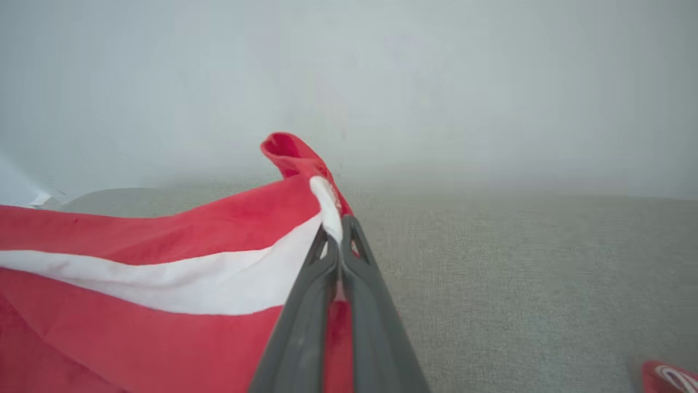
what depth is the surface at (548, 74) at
Approx. 35.0 centimeters
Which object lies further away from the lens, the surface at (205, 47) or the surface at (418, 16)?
The surface at (205, 47)
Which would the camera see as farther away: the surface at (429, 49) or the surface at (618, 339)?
The surface at (429, 49)
